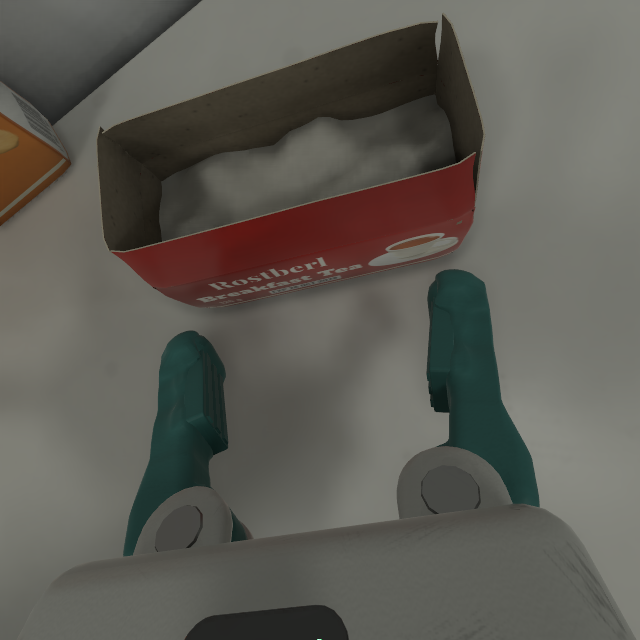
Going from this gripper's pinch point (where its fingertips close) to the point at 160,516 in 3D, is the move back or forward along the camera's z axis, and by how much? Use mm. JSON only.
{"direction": "back", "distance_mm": 52}

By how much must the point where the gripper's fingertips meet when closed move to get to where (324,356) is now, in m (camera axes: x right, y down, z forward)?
(0.003, 0.017, 0.064)

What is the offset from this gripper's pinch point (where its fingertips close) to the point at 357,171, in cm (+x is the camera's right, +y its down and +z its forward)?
(1.7, -6.6, 3.1)

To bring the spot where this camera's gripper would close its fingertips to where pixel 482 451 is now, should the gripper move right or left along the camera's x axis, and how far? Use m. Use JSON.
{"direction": "right", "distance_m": 0.030}

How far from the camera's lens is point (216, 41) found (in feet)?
0.748

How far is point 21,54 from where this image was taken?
0.708 feet

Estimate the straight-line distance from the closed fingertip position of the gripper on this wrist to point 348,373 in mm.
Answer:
67

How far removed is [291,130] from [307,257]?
6.3 centimetres

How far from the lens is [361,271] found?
177 millimetres

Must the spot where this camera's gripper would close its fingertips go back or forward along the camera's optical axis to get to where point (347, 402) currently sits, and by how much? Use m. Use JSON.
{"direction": "forward", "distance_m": 0.058}

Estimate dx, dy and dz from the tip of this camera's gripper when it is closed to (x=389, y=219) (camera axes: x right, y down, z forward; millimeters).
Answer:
(25, -38, 4)

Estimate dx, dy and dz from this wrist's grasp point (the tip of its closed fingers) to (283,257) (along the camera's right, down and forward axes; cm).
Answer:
(-1.4, -2.7, 1.9)

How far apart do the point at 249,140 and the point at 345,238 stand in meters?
0.073

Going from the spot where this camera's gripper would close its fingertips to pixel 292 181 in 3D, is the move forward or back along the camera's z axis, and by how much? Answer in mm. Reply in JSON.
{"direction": "forward", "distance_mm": 44}

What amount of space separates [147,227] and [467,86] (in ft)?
0.451

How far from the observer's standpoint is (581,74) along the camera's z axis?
0.183 meters

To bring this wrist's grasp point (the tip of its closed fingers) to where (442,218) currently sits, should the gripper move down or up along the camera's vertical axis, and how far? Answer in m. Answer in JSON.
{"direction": "up", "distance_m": 0.040}

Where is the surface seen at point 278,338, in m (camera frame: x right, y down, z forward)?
(-0.022, 0.010, 0.193)

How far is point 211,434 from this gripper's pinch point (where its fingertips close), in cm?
4.9

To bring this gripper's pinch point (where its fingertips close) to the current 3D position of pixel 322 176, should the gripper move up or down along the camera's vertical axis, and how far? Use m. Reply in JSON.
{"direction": "up", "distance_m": 0.069}
